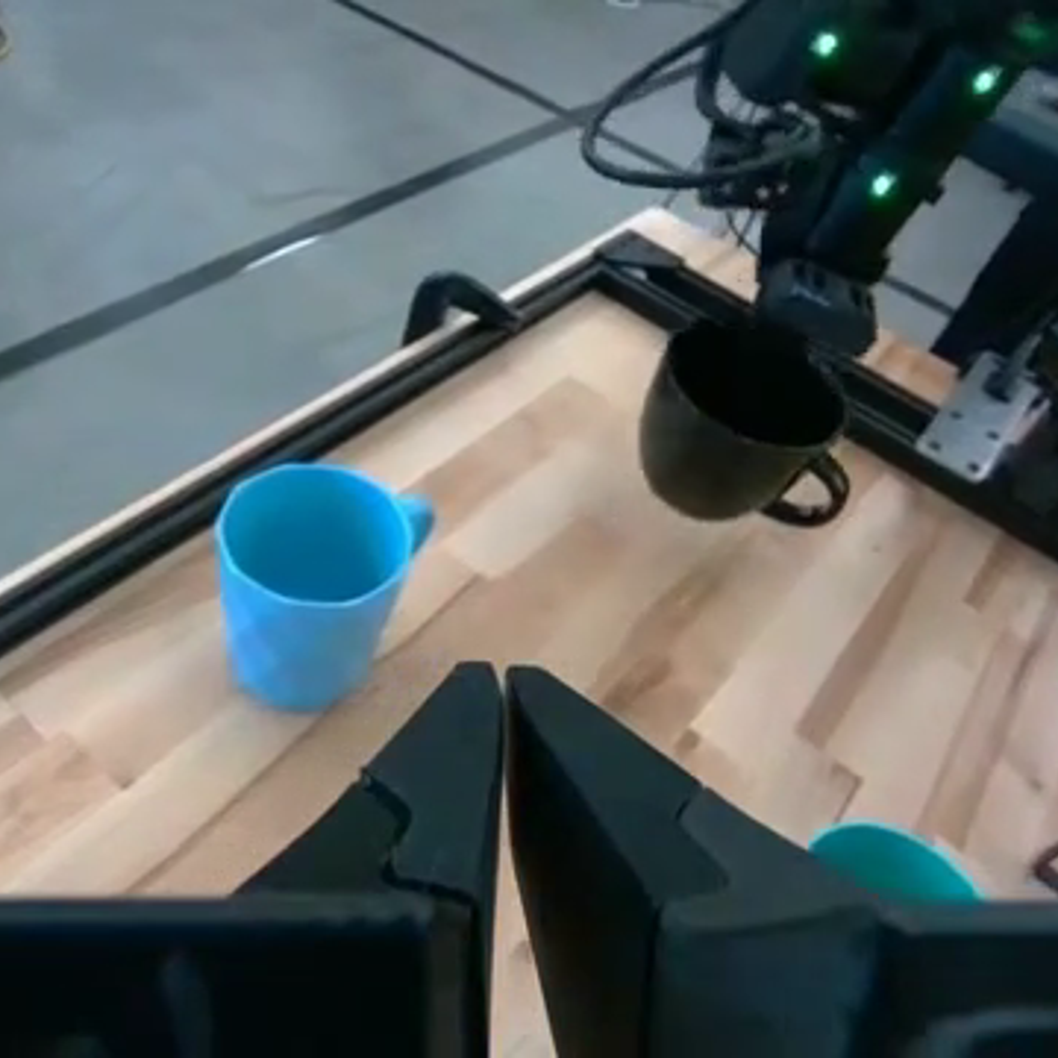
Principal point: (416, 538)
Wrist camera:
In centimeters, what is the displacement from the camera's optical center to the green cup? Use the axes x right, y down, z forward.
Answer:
(16.9, 11.6, 35.0)
